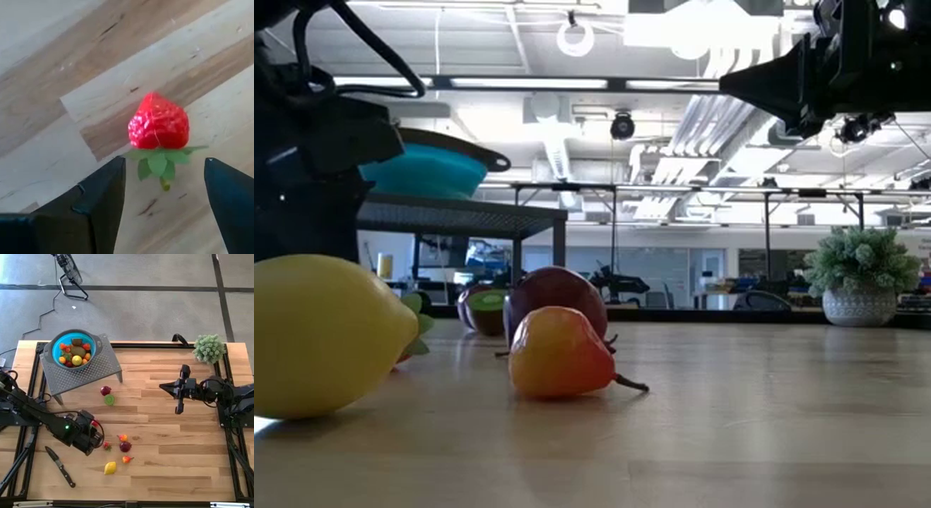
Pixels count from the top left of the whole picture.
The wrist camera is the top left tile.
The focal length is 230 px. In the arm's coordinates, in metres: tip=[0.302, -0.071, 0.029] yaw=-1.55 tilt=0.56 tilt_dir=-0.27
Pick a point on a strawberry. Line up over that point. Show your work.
Strawberry: at (158, 121)
Spot straight below the gripper: (154, 169)
Gap right in the picture ≈ -0.004 m
Gap up in the picture ≈ 0.022 m
Picture right, in the arm's axes = (cos(yaw), sin(yaw)) = (cos(-1.55), sin(-1.55)) = (0.021, -1.000)
Picture up, in the arm's axes = (-sin(yaw), cos(yaw)) = (1.000, 0.021)
Move = gap right · picture right + gap up · picture up = -0.004 · (0.021, -1.000) + 0.022 · (1.000, 0.021) = (0.022, 0.004) m
Goal = tip + move = (0.302, -0.071) + (0.022, 0.004) = (0.324, -0.067) m
Distance to move = √(0.022² + 0.004²) = 0.022 m
Lined up already (within 0.02 m)? 0.022 ≥ 0.02, so no
